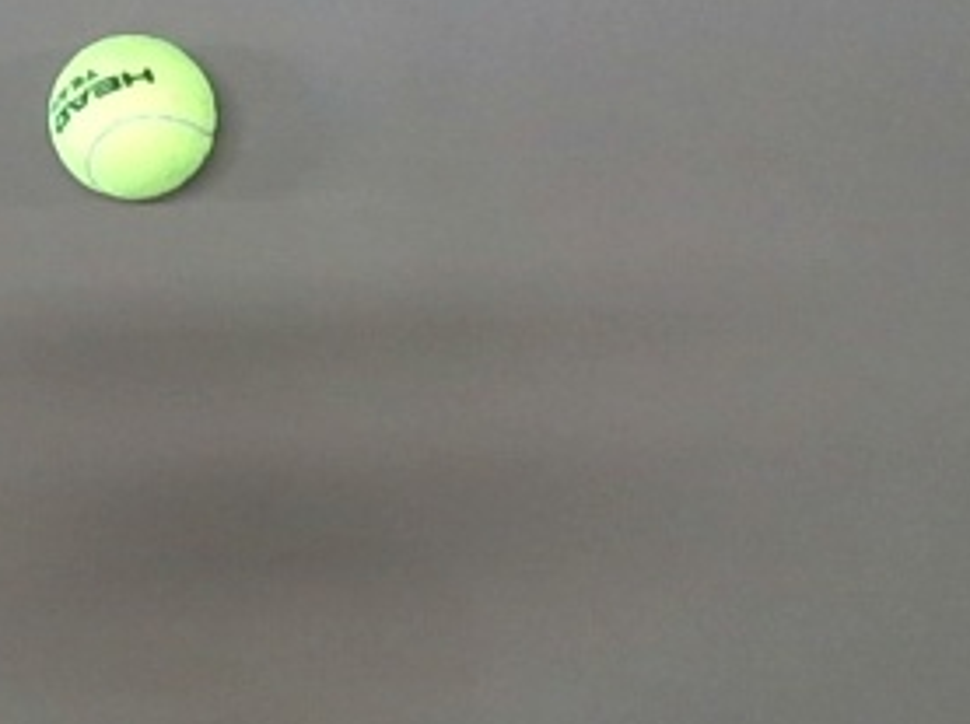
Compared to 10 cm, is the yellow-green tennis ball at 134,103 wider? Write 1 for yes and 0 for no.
0
